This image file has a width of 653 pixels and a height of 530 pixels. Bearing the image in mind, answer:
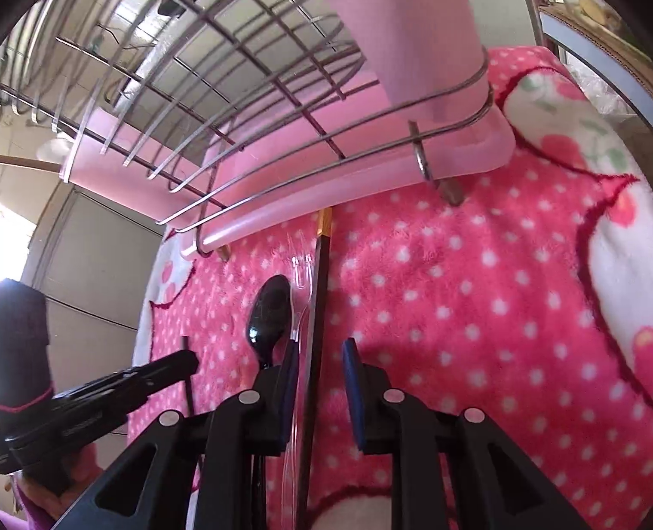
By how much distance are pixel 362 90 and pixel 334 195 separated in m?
0.08

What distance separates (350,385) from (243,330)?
4.38 inches

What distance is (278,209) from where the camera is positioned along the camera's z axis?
155 mm

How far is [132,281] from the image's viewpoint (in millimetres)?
721

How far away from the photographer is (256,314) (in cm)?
16.7

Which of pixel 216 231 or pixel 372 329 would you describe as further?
pixel 216 231

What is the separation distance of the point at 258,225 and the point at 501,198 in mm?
148

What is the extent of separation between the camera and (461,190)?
0.13 m

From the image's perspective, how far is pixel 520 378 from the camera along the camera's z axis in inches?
3.18

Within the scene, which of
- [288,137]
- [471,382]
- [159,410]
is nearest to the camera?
[471,382]

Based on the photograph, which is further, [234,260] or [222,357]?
[234,260]

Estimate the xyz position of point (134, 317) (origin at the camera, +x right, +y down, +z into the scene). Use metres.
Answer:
(-0.638, 0.163, 0.700)

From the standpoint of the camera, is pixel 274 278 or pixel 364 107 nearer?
pixel 364 107

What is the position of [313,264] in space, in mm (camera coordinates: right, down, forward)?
(-8, 0, 166)

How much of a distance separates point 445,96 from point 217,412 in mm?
145

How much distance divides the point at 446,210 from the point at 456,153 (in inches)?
1.45

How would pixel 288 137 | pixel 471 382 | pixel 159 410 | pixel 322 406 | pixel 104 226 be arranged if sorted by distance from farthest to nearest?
1. pixel 104 226
2. pixel 159 410
3. pixel 288 137
4. pixel 322 406
5. pixel 471 382

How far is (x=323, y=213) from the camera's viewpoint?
0.557ft

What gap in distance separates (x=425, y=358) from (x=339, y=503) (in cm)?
9.1

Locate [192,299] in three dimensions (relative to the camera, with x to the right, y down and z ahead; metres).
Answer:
(-0.130, 0.032, 0.233)

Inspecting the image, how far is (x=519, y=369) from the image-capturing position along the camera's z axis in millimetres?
83

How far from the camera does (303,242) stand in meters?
0.18

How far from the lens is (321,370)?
136 millimetres
